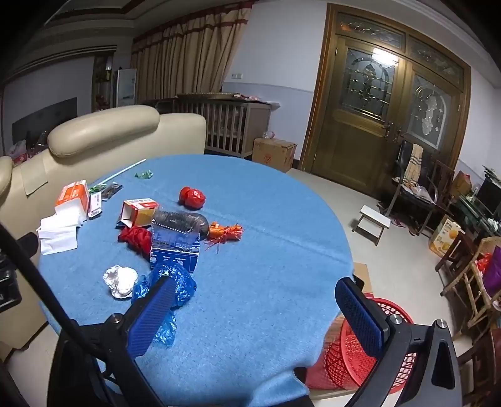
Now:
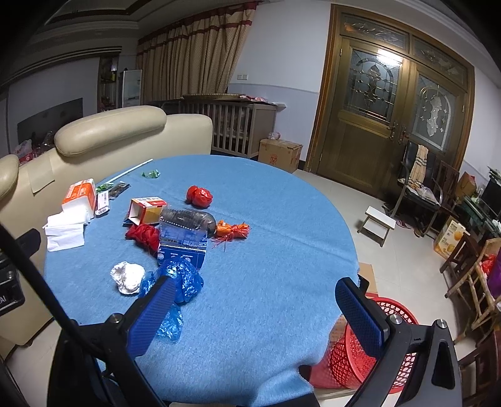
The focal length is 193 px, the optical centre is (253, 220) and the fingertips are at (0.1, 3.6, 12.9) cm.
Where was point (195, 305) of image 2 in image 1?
[189, 308]
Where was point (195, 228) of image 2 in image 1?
[187, 231]
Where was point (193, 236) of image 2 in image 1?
[186, 239]
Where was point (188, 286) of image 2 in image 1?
[181, 290]
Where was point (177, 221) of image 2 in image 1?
[169, 223]
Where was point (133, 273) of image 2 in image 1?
[126, 277]
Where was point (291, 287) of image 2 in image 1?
[284, 290]
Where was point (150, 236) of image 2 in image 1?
[143, 239]
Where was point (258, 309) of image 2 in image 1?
[252, 312]
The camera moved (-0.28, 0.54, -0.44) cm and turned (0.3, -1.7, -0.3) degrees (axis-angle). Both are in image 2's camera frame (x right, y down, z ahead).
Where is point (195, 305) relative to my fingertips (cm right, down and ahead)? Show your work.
Match in image 1: (189, 308)
Lens distortion: too large to triangulate
Estimated depth ≈ 26.7 cm
Right of the camera ≈ -8.9 cm
Down from the camera ≈ 13.0 cm
Offset = (right, down, depth) - fingertips = (-8.9, 13.0, 26.7) - (0.1, 3.6, 12.9) = (-9.0, 9.4, 13.8) cm
If I closed now, would that point be between the fingertips? no
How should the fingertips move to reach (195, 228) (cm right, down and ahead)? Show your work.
Match in image 1: (187, 231)
Lens distortion: small
Without the rotation = (187, 231) rotated by (-0.3, 1.7, 0.3) degrees = (193, 232)
Parallax in y = 232 - 228 = 4 px, too small to triangulate
Estimated depth ≈ 35.0 cm
Right of the camera ≈ -10.9 cm
Down from the camera ≈ 1.5 cm
Offset = (right, down, depth) - fingertips = (-10.9, 1.5, 35.0) - (0.1, 3.6, 12.9) = (-11.0, -2.1, 22.1) cm
If I closed now, would that point be between the fingertips? no
